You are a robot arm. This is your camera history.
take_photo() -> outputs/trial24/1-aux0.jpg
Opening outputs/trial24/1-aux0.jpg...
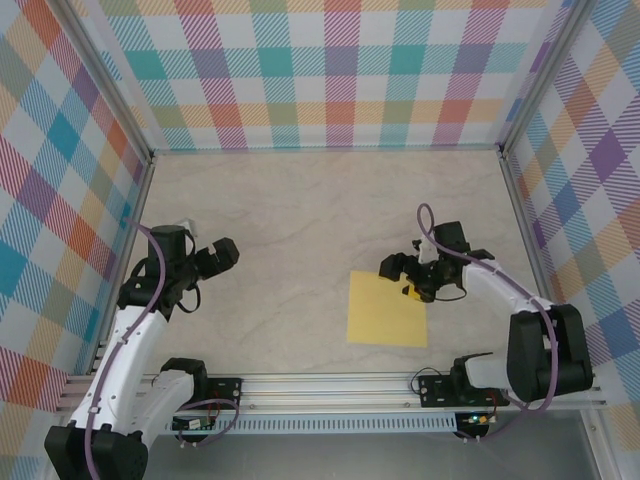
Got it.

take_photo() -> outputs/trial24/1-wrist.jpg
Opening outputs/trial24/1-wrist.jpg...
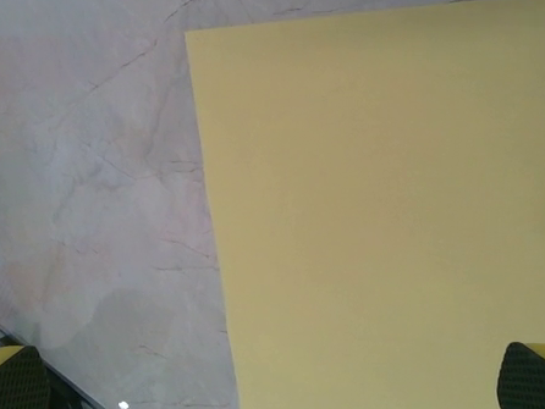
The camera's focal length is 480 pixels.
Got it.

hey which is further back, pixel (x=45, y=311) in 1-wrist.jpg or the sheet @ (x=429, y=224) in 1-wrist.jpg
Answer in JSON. {"answer": "pixel (x=45, y=311) in 1-wrist.jpg"}
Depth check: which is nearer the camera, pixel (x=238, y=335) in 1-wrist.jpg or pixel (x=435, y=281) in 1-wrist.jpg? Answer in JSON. {"answer": "pixel (x=435, y=281) in 1-wrist.jpg"}
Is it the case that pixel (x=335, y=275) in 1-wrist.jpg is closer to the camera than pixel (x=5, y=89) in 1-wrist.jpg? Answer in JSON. {"answer": true}
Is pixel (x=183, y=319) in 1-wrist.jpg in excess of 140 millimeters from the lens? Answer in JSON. {"answer": true}
